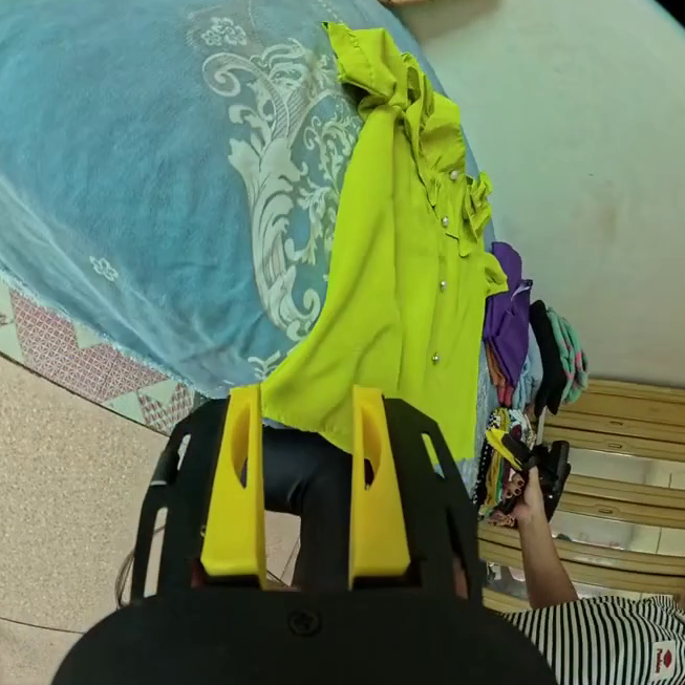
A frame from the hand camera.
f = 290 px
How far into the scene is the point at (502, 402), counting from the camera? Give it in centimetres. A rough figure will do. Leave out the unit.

110

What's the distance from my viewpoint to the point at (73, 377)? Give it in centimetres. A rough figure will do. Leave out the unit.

42

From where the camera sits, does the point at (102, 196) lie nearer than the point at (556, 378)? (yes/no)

yes

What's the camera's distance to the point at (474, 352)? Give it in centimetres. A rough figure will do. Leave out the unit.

66

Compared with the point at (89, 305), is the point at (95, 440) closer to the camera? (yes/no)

no

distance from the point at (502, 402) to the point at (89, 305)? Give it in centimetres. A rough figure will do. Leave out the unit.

129

